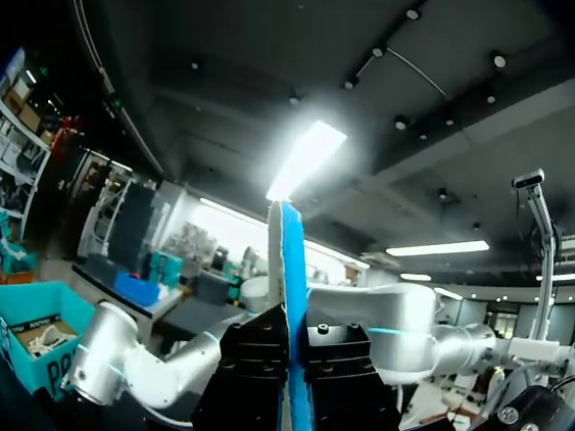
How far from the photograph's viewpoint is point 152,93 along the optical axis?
255.0 cm

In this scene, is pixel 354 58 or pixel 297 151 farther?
pixel 297 151

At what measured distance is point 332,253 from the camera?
507.5 centimetres

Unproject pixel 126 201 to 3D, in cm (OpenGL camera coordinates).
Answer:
(-146.4, 14.9, -156.0)

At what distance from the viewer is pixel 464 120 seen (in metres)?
1.257

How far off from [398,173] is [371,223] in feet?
6.576

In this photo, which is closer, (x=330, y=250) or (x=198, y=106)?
(x=198, y=106)

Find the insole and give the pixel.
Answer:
(290, 316)

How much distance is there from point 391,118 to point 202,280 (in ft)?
8.680

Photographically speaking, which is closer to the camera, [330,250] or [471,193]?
[471,193]

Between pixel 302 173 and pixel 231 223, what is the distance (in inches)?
115.30

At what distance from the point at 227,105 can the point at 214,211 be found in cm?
293.0

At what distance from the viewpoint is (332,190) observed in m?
3.586

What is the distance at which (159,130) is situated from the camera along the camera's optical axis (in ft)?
11.131

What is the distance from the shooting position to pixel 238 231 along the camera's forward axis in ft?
16.607

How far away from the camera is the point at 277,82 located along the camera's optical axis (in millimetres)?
2086

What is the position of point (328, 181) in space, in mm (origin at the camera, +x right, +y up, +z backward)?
(669, 567, -3488)

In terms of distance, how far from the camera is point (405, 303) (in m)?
0.300
